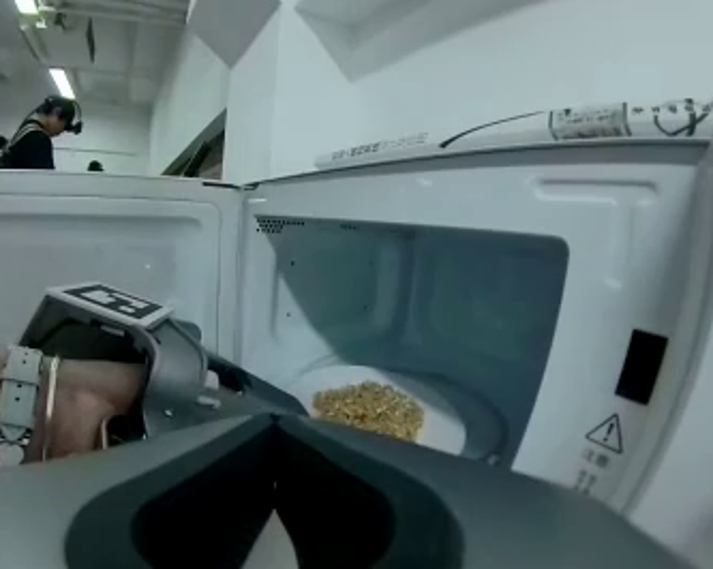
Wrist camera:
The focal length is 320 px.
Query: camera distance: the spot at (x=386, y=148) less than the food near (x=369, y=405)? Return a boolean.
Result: True
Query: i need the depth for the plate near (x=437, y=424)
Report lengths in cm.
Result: 27.7 cm
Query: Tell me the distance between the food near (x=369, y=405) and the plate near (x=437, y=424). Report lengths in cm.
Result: 6.3 cm
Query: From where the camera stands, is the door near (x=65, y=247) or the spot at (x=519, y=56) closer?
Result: The door near (x=65, y=247)
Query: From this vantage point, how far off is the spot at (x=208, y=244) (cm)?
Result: 30.1 cm
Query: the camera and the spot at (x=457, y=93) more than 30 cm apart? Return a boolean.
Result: True
